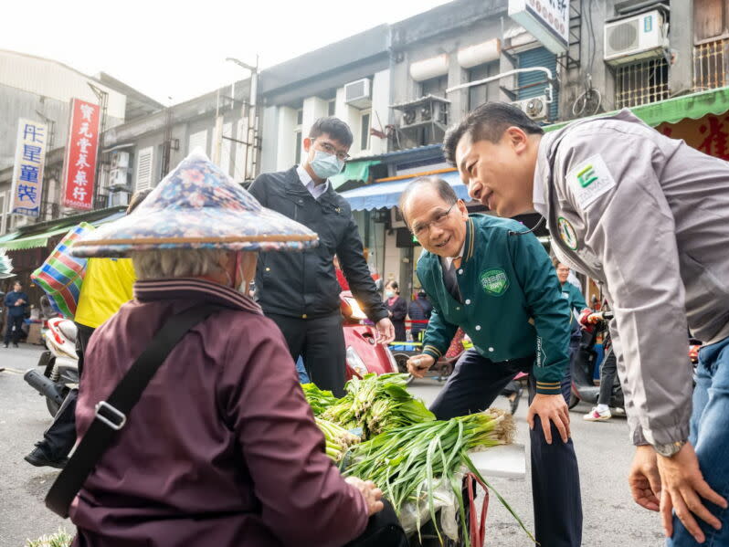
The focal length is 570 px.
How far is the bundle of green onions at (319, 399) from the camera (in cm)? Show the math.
Endpoints: (304, 383), (321, 415)
Actual size ~ 18.4 cm
Size in the image = sqrt((321 - 304)**2 + (415 - 383)**2) = 36 px
Distance from the camera = focal length * actual size / size in the image = 570 * 18.4 / 36 = 291.3 cm
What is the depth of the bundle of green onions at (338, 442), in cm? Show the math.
Endpoints: (316, 417), (348, 450)
Actual size ~ 19.1 cm
Size in the image = sqrt((348 - 316)**2 + (450 - 417)**2) = 46 px
Distance from the camera = focal length * actual size / size in the image = 570 * 19.1 / 46 = 236.7 cm
